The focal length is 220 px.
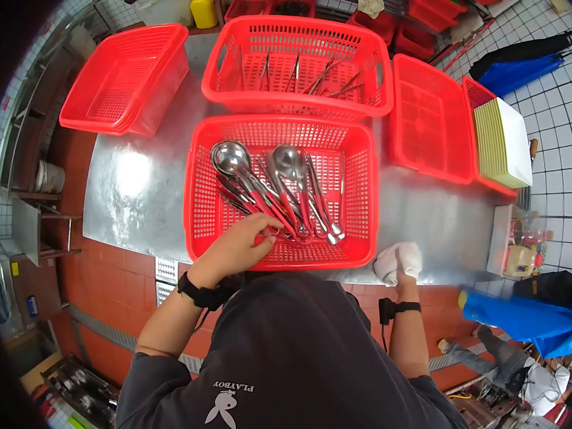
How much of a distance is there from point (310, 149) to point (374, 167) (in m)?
0.184

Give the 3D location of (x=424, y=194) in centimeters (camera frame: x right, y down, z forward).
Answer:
(45.0, -7.0, 61.7)

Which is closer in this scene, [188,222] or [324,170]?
[188,222]

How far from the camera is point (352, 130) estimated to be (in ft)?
1.585

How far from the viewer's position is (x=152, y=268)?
1363 millimetres

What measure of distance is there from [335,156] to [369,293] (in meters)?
1.276

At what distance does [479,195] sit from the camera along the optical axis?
624mm

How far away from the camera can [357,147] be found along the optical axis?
515mm

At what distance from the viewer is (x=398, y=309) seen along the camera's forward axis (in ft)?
1.467

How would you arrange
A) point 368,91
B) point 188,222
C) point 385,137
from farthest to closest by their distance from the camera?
point 385,137, point 368,91, point 188,222

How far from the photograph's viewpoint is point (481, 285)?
793 mm

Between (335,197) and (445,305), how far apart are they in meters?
1.811

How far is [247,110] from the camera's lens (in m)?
0.529

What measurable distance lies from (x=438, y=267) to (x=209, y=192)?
29.93 inches

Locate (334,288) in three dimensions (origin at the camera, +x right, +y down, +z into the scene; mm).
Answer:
(85, 133, 370)

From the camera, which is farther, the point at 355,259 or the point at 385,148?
the point at 385,148

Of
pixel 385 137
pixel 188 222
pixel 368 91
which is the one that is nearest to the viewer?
pixel 188 222

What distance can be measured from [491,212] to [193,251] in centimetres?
107.5

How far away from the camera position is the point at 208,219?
53.2cm

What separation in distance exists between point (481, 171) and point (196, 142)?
87.1cm

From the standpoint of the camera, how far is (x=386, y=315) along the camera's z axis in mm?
454

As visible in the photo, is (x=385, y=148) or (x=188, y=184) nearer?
(x=188, y=184)

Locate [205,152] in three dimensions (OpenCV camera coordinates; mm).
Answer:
(-199, -150, 499)
